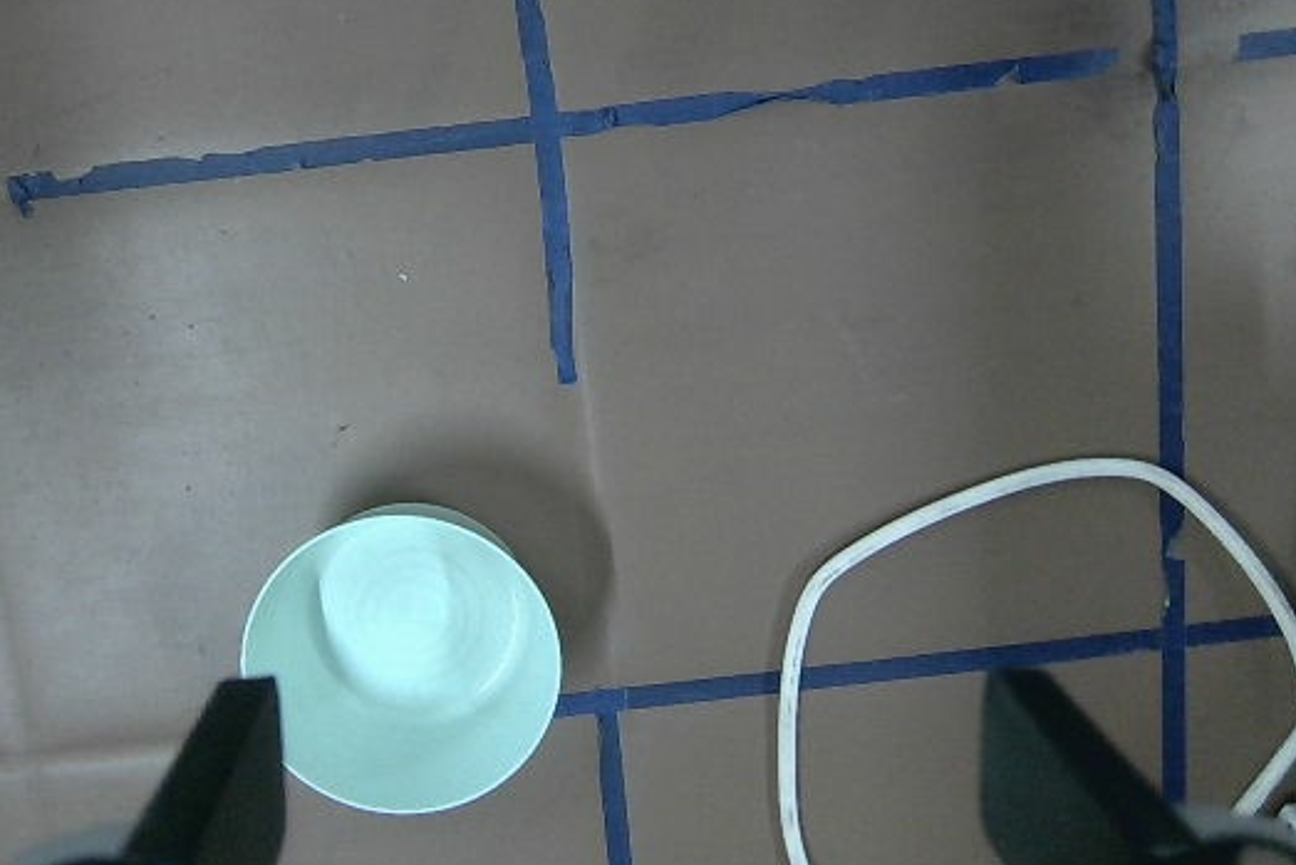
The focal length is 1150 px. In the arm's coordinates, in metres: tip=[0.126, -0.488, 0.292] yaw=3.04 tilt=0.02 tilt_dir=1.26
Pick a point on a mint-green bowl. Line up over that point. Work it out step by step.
Mint-green bowl: pixel (400, 660)
Going straight down, the gripper lands at: (576, 347)
Offset right in the picture: about -0.073 m
Offset up in the picture: about -0.129 m
Picture right, in the arm's axes = (cos(yaw), sin(yaw)) = (cos(3.04), sin(3.04)) = (-0.995, 0.101)
Picture up, in the arm's axes = (-sin(yaw), cos(yaw)) = (-0.101, -0.995)
Move = offset right * picture right + offset up * picture up = -0.073 * (-0.995, 0.101) + (-0.129) * (-0.101, -0.995) = (0.086, 0.121) m
New position = tip + move = (0.126, -0.488) + (0.086, 0.121) = (0.212, -0.367) m
Distance to move = sqrt(0.086^2 + 0.121^2) = 0.148 m
Lined up before the move (within 0.02 m)? 0.148 >= 0.02, so no
